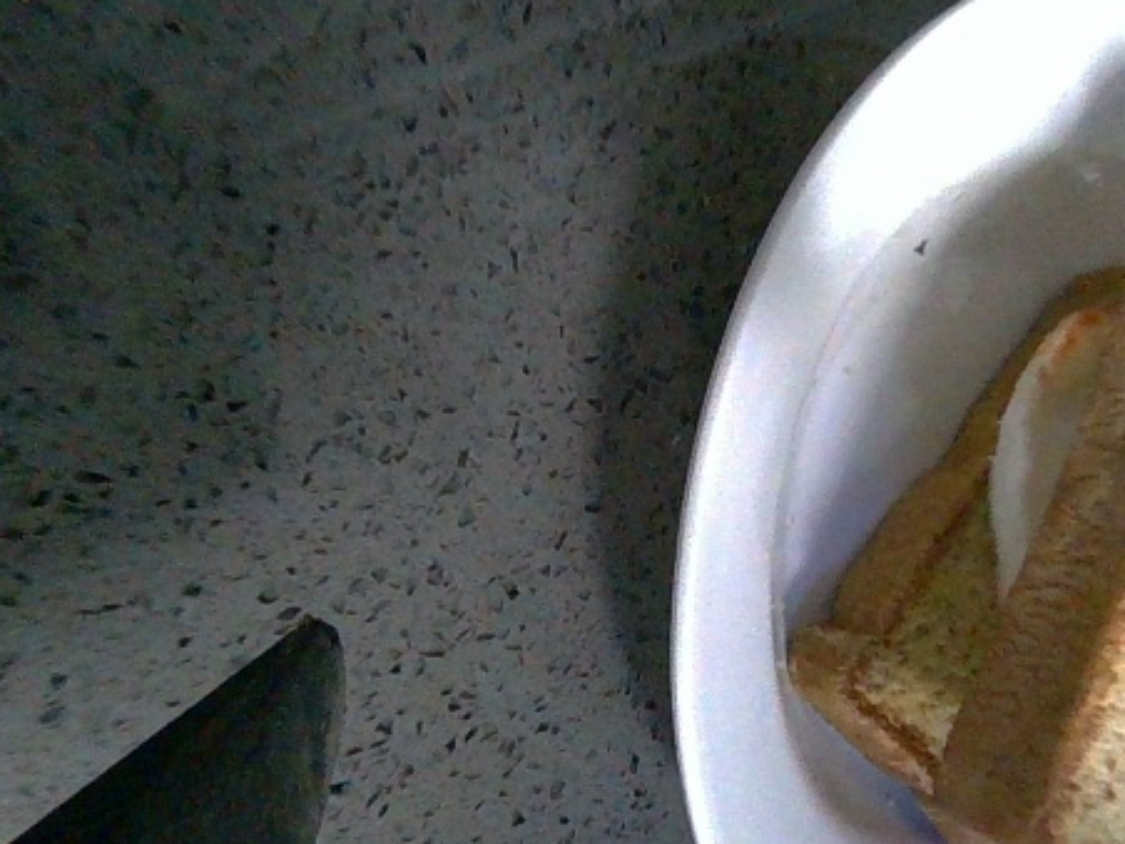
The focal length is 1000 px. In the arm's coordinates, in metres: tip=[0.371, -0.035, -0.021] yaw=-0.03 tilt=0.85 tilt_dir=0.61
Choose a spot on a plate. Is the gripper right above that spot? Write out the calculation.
Plate: at (725, 586)
Spot straight below the gripper: (452, 578)
Error right in the image ≈ 0.028 m
Error up in the image ≈ 0.000 m
Image right, in the arm's axes = (cos(yaw), sin(yaw)) = (cos(-0.03), sin(-0.03)) = (1.000, -0.030)
Image up, in the arm's axes = (-sin(yaw), cos(yaw)) = (0.030, 1.000)
Move = error right × image right + error up × image up = 0.028 × (1.000, -0.030) + 0.000 × (0.030, 1.000) = (0.028, -0.001) m
New position = tip + move = (0.371, -0.035) + (0.028, -0.001) = (0.399, -0.036) m
Distance to move = √(0.028² + (-0.001)²) = 0.028 m
Lined up (within 0.02 m)? 0.028 ≥ 0.02, so no
